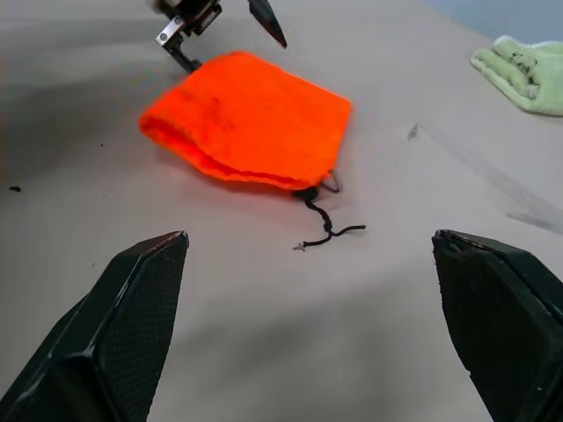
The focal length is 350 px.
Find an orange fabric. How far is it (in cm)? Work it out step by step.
Position in the image: (243, 119)
Edges: (175, 89), (335, 165)
Size in the image = √((335 - 175)² + (165 - 89)²) = 177 px
Physical size ≈ 14.8 cm
Depth = focal length · physical size / size in the image = 350 · 14.8 / 177 = 29.3 cm
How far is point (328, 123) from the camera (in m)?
0.319
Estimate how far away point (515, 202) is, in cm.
30.3
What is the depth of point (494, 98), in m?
0.455
